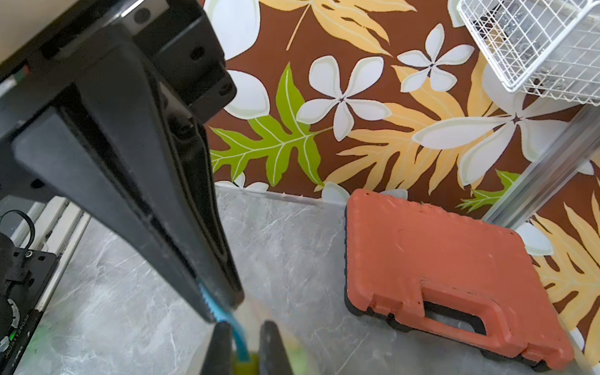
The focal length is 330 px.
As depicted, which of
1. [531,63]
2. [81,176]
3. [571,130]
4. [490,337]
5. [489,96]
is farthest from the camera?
[571,130]

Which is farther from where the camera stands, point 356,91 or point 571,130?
point 571,130

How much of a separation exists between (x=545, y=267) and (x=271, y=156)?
1.617 feet

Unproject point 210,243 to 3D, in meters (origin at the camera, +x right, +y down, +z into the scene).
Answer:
(-0.028, 0.016, 0.100)

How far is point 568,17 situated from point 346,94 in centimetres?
26.5

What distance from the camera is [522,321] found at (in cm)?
48.8

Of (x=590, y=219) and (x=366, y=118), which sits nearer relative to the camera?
(x=366, y=118)

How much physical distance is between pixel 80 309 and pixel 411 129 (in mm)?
541

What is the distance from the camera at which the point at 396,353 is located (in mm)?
472

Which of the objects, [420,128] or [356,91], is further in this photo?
[420,128]

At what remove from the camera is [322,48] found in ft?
1.493

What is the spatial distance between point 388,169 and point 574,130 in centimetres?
26.9

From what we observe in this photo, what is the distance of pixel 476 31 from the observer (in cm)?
37.9

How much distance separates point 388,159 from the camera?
2.014 ft

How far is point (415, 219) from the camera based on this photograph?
56.2 cm

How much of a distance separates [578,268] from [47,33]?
0.729 meters

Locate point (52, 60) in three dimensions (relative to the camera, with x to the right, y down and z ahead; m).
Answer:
(-0.080, -0.038, 0.091)

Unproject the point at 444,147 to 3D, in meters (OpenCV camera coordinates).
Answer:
(0.236, -0.067, 0.603)

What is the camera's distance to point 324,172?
2.051 feet

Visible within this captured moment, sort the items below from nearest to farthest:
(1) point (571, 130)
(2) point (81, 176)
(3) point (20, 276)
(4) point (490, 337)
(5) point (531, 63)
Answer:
(2) point (81, 176) → (5) point (531, 63) → (3) point (20, 276) → (4) point (490, 337) → (1) point (571, 130)

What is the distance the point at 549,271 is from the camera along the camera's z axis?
2.117 ft

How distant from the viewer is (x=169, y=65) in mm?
124

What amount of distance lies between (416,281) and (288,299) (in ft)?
0.561
